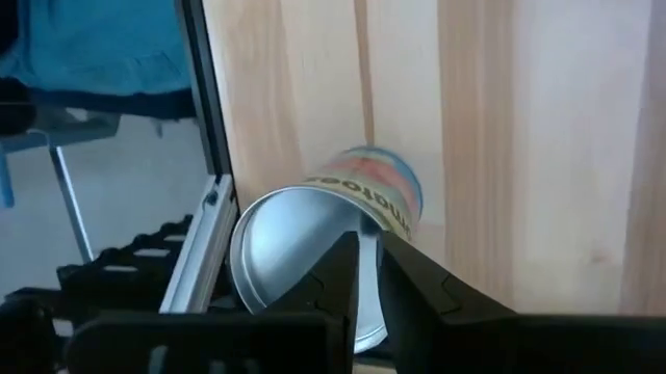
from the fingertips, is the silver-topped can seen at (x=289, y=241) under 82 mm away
Yes

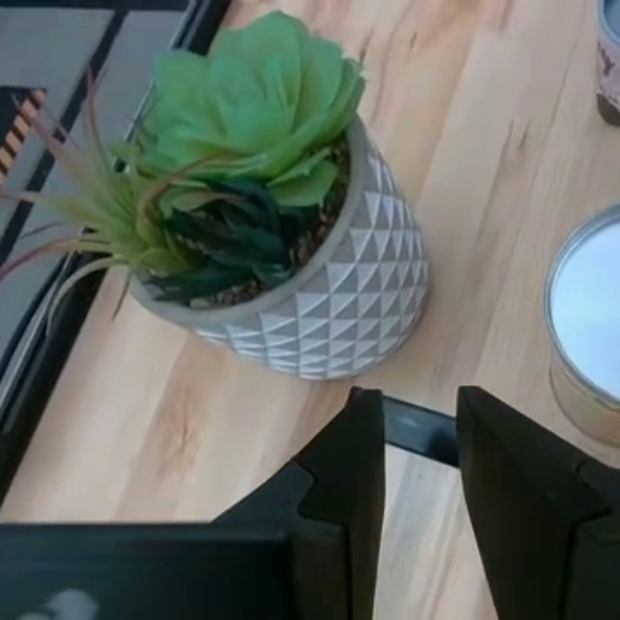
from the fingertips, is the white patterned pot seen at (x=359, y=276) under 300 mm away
Yes

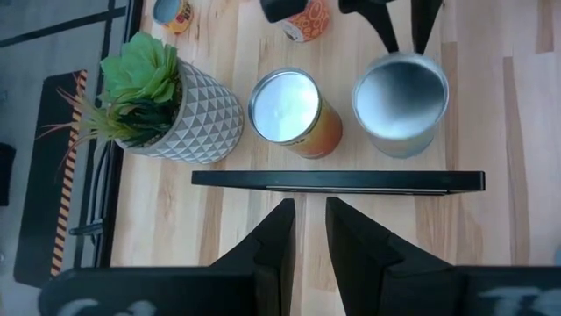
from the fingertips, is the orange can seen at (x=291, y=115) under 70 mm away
No

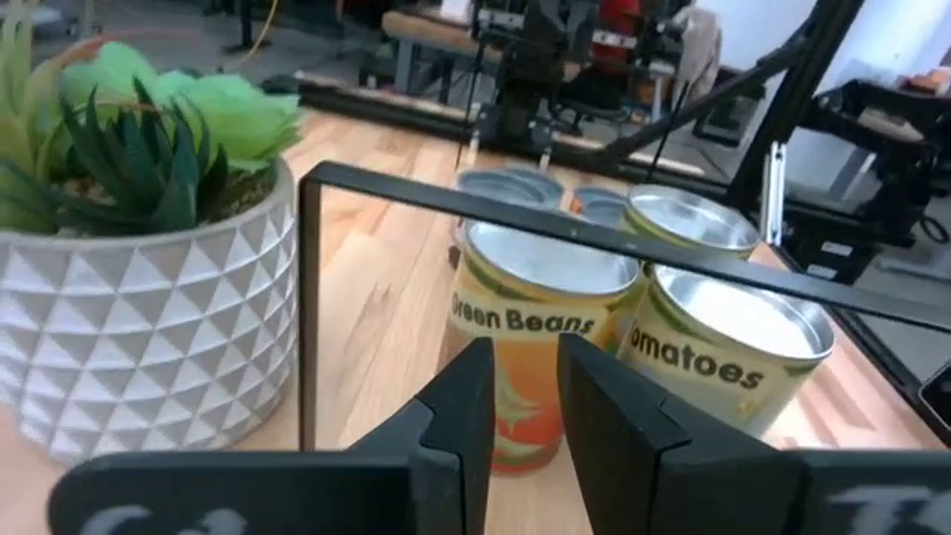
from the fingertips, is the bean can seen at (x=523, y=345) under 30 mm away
No

